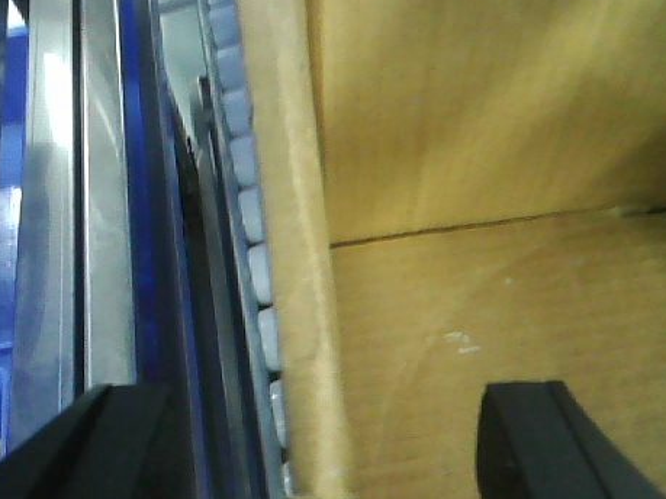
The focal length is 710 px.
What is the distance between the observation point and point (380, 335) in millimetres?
313

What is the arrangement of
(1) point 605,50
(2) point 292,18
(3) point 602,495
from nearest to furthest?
(3) point 602,495, (2) point 292,18, (1) point 605,50

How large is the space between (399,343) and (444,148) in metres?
0.086

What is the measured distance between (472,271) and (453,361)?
0.146 ft

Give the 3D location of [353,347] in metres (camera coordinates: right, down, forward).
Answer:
(0.009, 0.042, 0.312)

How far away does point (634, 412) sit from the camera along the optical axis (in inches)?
11.61

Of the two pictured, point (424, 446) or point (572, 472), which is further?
point (424, 446)

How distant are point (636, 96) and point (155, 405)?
23.6cm

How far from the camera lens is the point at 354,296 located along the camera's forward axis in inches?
12.71

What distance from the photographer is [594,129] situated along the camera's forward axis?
28.8 cm

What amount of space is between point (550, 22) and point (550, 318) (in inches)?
5.18

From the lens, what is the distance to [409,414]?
0.296 meters

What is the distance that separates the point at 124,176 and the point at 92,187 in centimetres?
1.7

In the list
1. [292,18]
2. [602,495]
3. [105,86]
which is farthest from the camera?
[105,86]

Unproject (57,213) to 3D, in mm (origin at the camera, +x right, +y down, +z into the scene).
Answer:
(-135, -17, 350)

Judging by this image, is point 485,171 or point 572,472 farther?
point 485,171

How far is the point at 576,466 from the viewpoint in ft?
0.297

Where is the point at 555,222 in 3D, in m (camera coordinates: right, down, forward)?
(0.102, -0.013, 0.335)

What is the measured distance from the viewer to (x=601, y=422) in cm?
29.1

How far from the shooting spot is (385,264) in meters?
0.329

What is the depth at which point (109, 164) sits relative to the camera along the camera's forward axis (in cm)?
37.5

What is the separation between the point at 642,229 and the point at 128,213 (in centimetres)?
24.9
